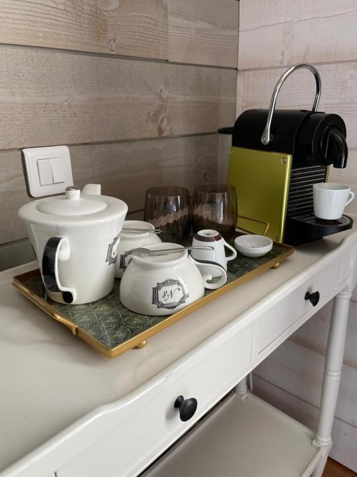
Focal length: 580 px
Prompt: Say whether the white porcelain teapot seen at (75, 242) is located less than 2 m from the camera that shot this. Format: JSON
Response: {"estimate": true}

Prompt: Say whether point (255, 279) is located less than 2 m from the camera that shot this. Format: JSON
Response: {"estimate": true}

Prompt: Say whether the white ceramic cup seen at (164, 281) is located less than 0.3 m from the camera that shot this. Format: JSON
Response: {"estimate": false}

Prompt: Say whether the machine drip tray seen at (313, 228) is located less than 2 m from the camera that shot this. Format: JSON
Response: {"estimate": true}

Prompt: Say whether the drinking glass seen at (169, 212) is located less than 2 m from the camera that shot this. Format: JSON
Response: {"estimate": true}

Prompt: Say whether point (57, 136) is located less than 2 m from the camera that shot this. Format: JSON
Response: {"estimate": true}

